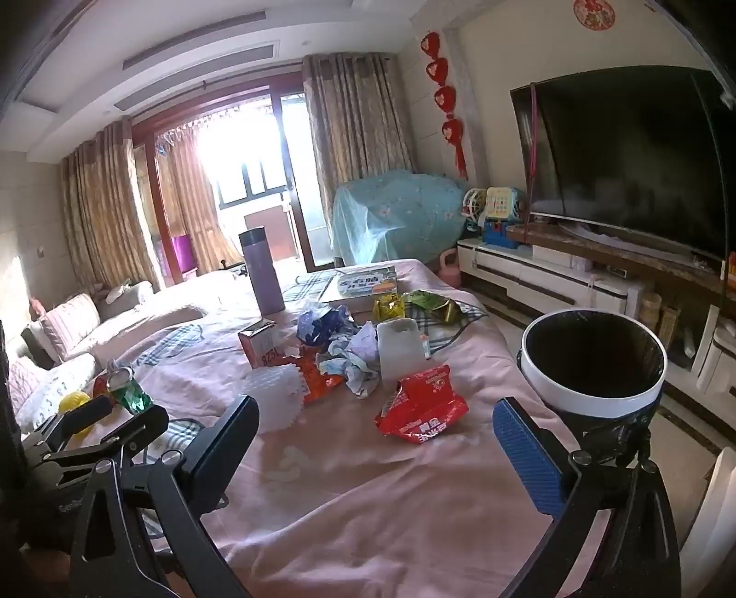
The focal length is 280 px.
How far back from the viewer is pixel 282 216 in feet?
11.403

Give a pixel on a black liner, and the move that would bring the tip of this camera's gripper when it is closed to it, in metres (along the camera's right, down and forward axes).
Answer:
[593, 368], offset (0.327, 0.042, 0.194)

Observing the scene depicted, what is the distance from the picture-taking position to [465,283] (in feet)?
5.978

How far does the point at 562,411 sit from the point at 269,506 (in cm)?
28.9

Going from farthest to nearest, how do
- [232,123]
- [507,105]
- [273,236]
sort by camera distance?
1. [273,236]
2. [232,123]
3. [507,105]

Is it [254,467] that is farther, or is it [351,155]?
[351,155]

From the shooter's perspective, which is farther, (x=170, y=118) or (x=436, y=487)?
(x=170, y=118)

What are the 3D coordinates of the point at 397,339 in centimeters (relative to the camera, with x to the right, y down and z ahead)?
(2.7, 2.7, 31.4)

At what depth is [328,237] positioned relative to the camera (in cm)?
252.5

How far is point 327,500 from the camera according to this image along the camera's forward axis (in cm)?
20.5

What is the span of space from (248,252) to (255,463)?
452 mm

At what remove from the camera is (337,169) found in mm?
2311

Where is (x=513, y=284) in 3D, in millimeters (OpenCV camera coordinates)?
(733, -166, 1354)

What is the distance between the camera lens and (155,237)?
6.651 ft

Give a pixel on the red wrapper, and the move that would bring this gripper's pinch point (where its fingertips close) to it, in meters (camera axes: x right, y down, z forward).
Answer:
(421, 406), offset (0.041, 0.043, 0.108)

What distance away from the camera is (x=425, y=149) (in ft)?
7.302

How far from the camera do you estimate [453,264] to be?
1.796m

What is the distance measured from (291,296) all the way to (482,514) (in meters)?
0.724

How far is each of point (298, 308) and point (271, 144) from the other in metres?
2.361
